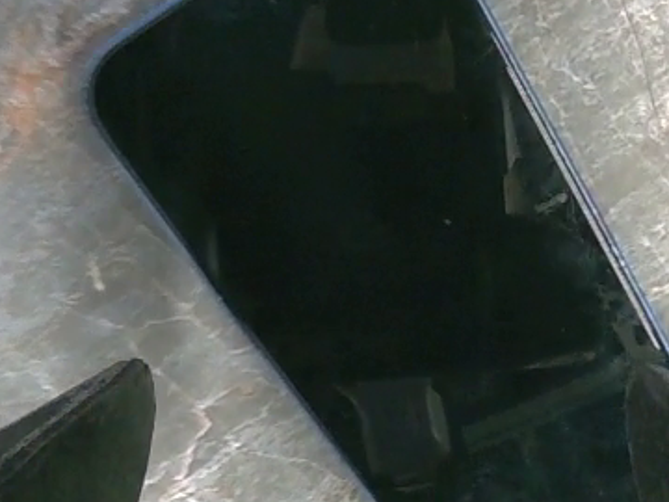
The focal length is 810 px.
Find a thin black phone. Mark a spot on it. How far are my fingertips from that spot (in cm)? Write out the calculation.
Where the fingertips would meet: pixel (392, 384), depth ~ 14.9 cm
Thin black phone: pixel (333, 140), depth ~ 15.0 cm
Ahead = object depth - fingertip depth = 15.0 - 14.9 = 0.1 cm
Right of the fingertips ~ -1.1 cm
Down from the fingertips ~ -4.5 cm
Distance = sqrt(ahead**2 + right**2 + down**2) = sqrt(0.1**2 + (-1.1)**2 + (-4.5)**2) = 4.6 cm
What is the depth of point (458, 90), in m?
0.148
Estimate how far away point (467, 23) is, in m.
0.143
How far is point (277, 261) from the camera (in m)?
0.159
